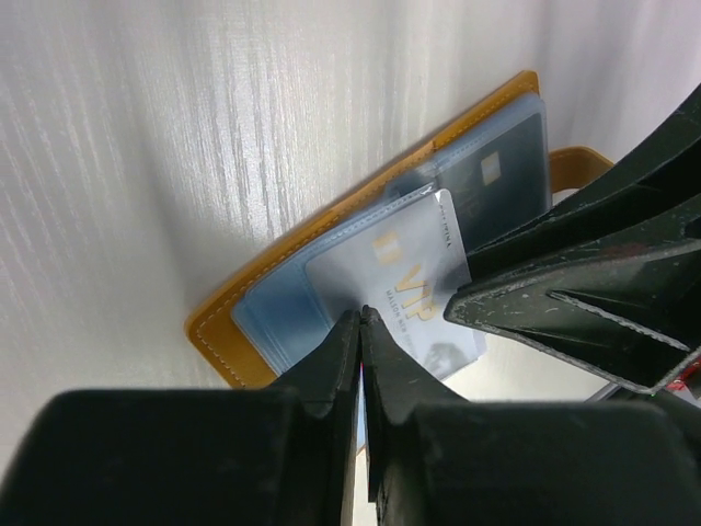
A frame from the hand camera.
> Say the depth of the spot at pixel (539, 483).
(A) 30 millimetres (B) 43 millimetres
(A)
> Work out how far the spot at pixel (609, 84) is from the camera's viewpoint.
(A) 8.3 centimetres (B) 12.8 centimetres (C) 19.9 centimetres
(C)
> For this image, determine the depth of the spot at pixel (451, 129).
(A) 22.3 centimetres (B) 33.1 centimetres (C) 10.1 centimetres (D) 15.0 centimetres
(D)
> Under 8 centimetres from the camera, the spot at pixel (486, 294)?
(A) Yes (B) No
(B)
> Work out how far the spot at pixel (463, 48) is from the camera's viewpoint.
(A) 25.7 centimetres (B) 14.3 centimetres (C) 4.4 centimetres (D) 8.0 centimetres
(B)
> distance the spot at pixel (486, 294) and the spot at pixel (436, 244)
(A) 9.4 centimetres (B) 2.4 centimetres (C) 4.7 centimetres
(B)
